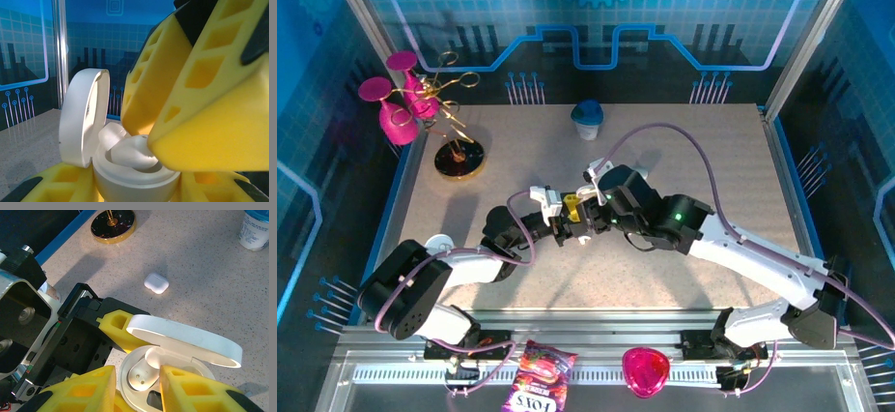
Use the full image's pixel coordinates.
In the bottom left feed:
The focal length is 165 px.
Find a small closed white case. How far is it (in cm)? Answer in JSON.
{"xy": [156, 282], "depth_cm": 40.6}
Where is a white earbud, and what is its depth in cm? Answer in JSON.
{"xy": [141, 374], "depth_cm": 9.8}
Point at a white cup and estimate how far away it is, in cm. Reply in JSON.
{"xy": [255, 227], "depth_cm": 35.6}
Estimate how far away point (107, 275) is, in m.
0.47
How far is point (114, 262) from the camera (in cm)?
49.0
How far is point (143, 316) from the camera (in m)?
0.09
